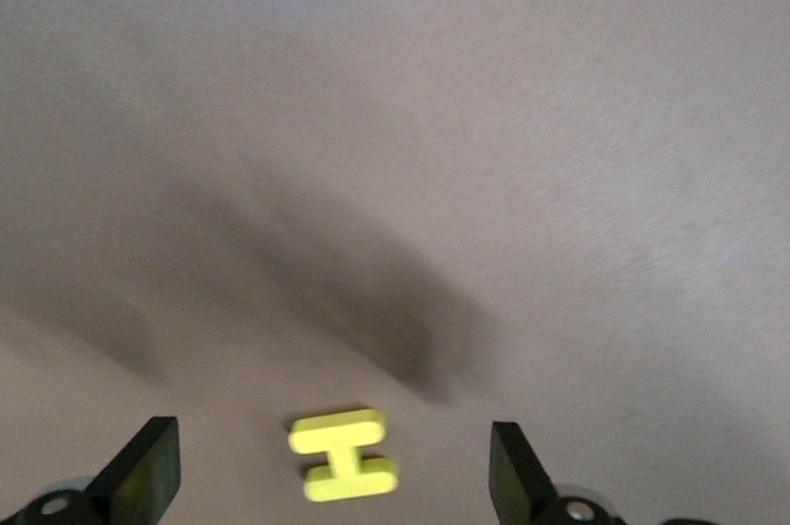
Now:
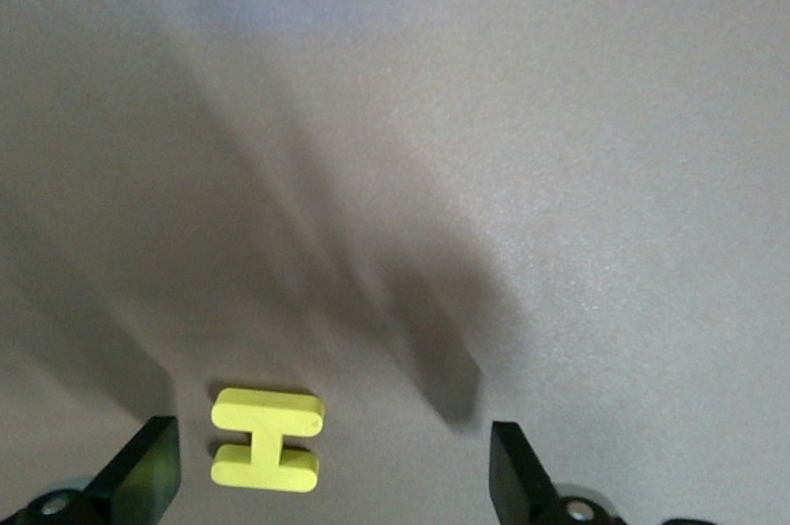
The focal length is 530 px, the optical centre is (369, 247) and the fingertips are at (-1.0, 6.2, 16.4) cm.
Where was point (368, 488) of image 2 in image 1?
[445, 478]
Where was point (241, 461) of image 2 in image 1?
[328, 478]
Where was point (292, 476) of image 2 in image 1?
[373, 481]
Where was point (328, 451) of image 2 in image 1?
[399, 453]
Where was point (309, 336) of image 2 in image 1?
[348, 354]
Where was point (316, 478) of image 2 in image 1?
[396, 477]
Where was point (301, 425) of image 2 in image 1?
[366, 434]
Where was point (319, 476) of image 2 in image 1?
[399, 476]
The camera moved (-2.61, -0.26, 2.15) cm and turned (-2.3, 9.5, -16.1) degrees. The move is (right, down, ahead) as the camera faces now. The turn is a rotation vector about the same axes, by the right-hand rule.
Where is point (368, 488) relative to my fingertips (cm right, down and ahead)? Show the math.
Match in image 1: (445, 478)
Lens distortion: small
With the camera's turn undone = (445, 478) rotated by (2.3, -9.5, 16.1) degrees = (294, 453)
Disparity in x = 294 - 368 = -74 px
Pixels from centre = 294 - 369 = -75 px
Depth = (focal length * move right - pixels from centre * move ahead) / disparity = (530 * (-2.61) - (-75) * 2.15) / (-74) = (-1383.3 - (-161.25)) / (-74) = -1222.05 / (-74) = 16.5 cm
Right of the camera = (x - centre x) * depth / focal length = (368 - 369) * 16.5 / 530 = 0.0 cm
Down from the camera = (y - centre y) * depth / focal length = (488 - 247) * 16.5 / 530 = 7.5 cm
Offset = (right, down, depth) - fingertips = (0.0, 7.5, 16.5) - (-1.0, 6.2, 16.4) = (1.0, 1.3, 0.1) cm
Between the fingers? maybe
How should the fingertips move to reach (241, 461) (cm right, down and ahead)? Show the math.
Match in image 1: (328, 478)
Lens distortion: small
With the camera's turn undone = (328, 478) rotated by (2.3, -9.5, 16.1) degrees = (178, 428)
Disparity in x = 178 - 241 = -63 px
Pixels from centre = 178 - 369 = -191 px
Depth = (focal length * move right - pixels from centre * move ahead) / disparity = (530 * (-2.61) - (-191) * 2.15) / (-63) = (-1383.3 - (-410.65)) / (-63) = -972.65 / (-63) = 15.4 cm
Right of the camera = (x - centre x) * depth / focal length = (241 - 369) * 15.4 / 530 = -3.7 cm
Down from the camera = (y - centre y) * depth / focal length = (461 - 247) * 15.4 / 530 = 6.2 cm
Offset = (right, down, depth) - fingertips = (-3.7, 6.2, 15.4) - (-1.0, 6.2, 16.4) = (-2.7, 0.0, -1.0) cm
Between the fingers? maybe
